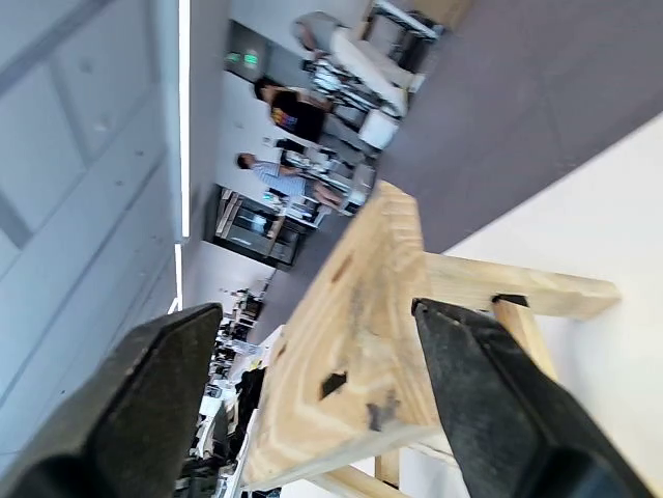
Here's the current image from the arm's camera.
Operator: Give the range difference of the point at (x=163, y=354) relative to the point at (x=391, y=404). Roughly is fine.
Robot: -52 mm
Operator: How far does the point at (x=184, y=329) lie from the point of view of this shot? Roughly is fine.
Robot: 77 mm
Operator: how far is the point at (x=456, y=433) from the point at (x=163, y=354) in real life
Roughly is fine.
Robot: 70 mm
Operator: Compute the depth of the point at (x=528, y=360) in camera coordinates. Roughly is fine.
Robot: 62 mm
